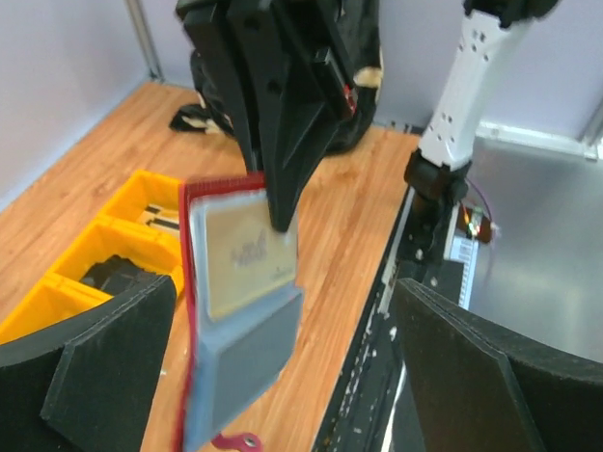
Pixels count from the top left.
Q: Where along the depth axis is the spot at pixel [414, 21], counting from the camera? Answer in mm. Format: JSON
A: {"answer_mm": 803}
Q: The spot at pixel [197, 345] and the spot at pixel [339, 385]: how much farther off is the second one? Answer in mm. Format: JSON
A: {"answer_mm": 352}
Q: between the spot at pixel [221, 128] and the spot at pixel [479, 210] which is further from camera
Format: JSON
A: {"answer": "spot at pixel [221, 128]"}
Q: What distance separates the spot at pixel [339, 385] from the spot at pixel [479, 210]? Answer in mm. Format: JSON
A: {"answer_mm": 392}
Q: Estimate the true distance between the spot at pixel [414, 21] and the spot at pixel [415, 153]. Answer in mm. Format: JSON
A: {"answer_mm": 338}
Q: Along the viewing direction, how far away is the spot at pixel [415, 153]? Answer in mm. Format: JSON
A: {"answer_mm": 623}
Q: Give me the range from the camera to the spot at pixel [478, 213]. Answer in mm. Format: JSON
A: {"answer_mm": 725}
